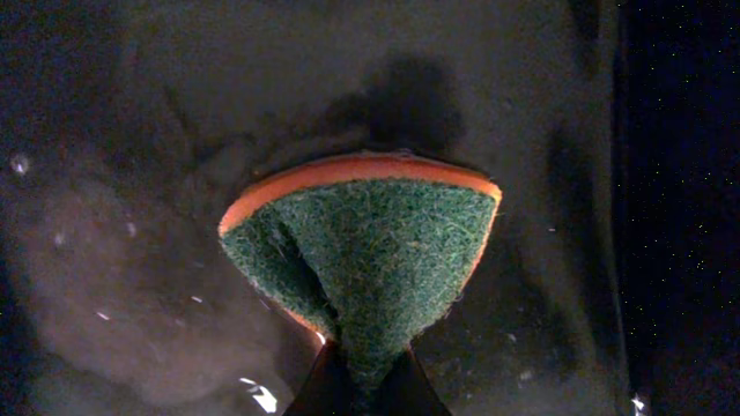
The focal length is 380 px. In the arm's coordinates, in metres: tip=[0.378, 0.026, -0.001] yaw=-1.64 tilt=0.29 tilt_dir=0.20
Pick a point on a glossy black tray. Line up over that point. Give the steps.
Glossy black tray: at (140, 139)
Spot straight below the gripper: (367, 336)
Error right in the image ~ -0.054 m
Error up in the image ~ 0.050 m
Image right, in the arm's axes = (cos(yaw), sin(yaw)) = (cos(-1.64), sin(-1.64)) = (-0.069, -0.998)
Image up, in the arm's axes = (-sin(yaw), cos(yaw)) = (0.998, -0.069)
Move = error right * image right + error up * image up = -0.054 * (-0.069, -0.998) + 0.050 * (0.998, -0.069) = (0.054, 0.050) m
New position = tip + move = (0.378, 0.026) + (0.054, 0.050) = (0.432, 0.076) m
Distance to move = sqrt(0.054**2 + 0.050**2) = 0.074 m
Lined up to begin with (within 0.02 m)? 0.074 >= 0.02, so no
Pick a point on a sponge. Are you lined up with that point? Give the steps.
Sponge: at (370, 247)
Spot straight below the gripper: (367, 336)
Error right in the image ~ 0.002 m
Error up in the image ~ 0.028 m
Image right, in the arm's axes = (cos(yaw), sin(yaw)) = (cos(-1.64), sin(-1.64)) = (-0.069, -0.998)
Image up, in the arm's axes = (-sin(yaw), cos(yaw)) = (0.998, -0.069)
Move = error right * image right + error up * image up = 0.002 * (-0.069, -0.998) + 0.028 * (0.998, -0.069) = (0.028, -0.004) m
New position = tip + move = (0.378, 0.026) + (0.028, -0.004) = (0.406, 0.022) m
Distance to move = sqrt(0.028**2 + (-0.004)**2) = 0.028 m
Lined up (within 0.02 m)? 0.028 >= 0.02, so no
